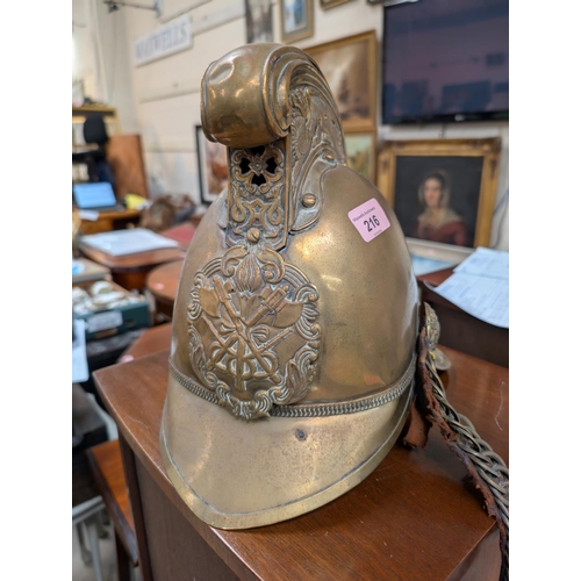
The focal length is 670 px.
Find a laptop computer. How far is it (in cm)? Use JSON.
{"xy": [95, 196], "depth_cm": 389.5}
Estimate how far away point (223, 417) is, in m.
1.067
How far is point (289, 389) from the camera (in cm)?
101.8
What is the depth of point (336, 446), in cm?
103.0
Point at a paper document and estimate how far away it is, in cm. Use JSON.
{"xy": [128, 242], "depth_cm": 311.0}
